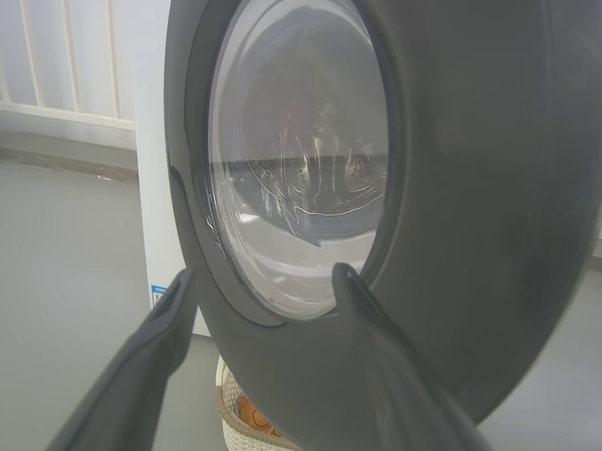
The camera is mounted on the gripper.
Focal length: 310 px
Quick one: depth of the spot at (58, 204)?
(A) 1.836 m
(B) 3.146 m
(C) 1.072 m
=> (C) 1.072 m
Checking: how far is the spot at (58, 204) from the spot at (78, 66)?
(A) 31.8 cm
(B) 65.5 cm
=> (B) 65.5 cm
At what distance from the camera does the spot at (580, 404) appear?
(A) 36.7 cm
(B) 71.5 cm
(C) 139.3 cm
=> (B) 71.5 cm
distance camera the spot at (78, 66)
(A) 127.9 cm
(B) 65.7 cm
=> (A) 127.9 cm
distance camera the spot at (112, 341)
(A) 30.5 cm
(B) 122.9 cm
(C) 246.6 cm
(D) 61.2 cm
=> (D) 61.2 cm
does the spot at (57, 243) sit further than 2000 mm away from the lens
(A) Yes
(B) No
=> (B) No
